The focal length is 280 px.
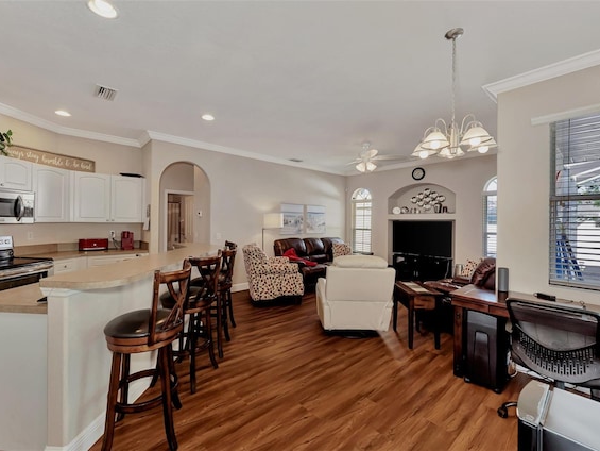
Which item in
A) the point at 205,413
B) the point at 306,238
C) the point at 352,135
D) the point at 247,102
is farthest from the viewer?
the point at 306,238

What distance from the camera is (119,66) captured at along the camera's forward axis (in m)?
2.56

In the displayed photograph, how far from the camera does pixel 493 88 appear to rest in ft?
9.54

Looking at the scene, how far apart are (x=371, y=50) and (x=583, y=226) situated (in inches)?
93.2

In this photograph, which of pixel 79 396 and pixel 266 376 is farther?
pixel 266 376

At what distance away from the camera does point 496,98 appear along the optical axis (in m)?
3.01

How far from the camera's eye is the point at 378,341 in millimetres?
3457

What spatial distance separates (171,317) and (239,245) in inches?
162

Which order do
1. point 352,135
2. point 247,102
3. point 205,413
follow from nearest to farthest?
point 205,413
point 247,102
point 352,135

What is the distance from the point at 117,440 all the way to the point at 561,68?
4555 millimetres

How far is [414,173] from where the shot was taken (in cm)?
672

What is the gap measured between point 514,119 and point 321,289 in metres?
2.77

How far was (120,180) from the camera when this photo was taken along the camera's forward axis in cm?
457

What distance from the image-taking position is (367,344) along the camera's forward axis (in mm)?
3393

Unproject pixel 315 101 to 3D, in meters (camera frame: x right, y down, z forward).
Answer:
(0.19, -1.52, 3.38)

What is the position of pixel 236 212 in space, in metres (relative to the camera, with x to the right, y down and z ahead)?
(-1.34, -0.28, 5.74)

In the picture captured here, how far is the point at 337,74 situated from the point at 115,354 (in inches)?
115

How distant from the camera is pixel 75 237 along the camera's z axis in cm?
449

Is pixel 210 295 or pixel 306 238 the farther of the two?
pixel 306 238

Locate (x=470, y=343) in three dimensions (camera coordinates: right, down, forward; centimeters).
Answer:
(158, 109, 260)

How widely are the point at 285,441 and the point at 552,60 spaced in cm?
371

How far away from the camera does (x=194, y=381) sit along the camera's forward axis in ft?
7.68

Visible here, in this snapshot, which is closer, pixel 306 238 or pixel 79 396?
pixel 79 396
